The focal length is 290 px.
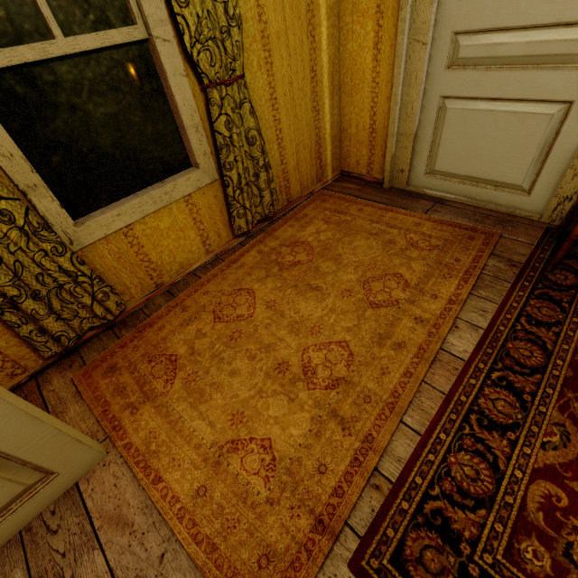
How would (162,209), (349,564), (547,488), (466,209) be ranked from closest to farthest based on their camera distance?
(349,564), (547,488), (162,209), (466,209)

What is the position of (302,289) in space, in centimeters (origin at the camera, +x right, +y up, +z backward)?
(9, 0, -202)

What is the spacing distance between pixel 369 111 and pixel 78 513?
11.0 feet

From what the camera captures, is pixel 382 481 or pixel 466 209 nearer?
pixel 382 481

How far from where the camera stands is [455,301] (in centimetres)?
177

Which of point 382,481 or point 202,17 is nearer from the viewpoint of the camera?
point 382,481

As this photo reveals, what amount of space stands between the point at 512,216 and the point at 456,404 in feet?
5.85

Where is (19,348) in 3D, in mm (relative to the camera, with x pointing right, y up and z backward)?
(-1575, -346, -1688)

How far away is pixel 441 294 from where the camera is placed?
182cm

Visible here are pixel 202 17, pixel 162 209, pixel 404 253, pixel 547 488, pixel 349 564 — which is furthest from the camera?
pixel 404 253

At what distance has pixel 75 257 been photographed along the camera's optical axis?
1620mm

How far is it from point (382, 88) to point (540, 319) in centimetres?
212

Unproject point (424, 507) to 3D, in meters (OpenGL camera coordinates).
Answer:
(0.52, -0.83, -1.10)

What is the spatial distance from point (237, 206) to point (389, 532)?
2.10 metres

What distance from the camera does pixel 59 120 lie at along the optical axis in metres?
1.48

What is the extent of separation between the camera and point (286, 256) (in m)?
2.32

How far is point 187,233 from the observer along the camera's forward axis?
2170mm

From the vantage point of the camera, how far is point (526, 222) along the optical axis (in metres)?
2.23

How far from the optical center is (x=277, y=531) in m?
1.11

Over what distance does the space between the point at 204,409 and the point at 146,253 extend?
3.77 ft

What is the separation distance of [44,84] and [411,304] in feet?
7.40

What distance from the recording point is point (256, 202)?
2422 millimetres

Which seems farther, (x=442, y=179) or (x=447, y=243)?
(x=442, y=179)
